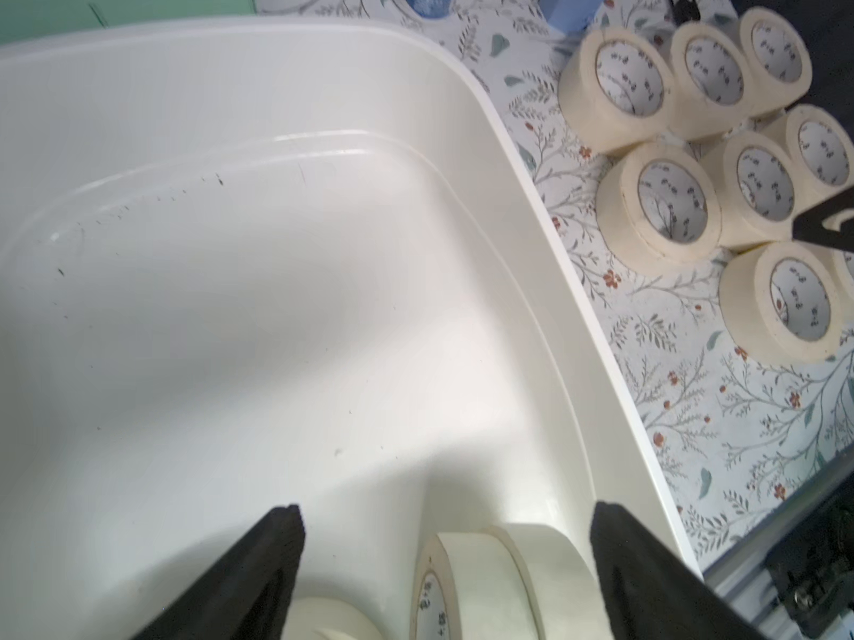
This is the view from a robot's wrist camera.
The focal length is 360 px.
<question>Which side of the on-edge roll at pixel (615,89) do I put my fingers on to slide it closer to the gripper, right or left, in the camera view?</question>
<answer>right</answer>
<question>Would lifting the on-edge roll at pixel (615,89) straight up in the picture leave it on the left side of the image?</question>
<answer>no</answer>
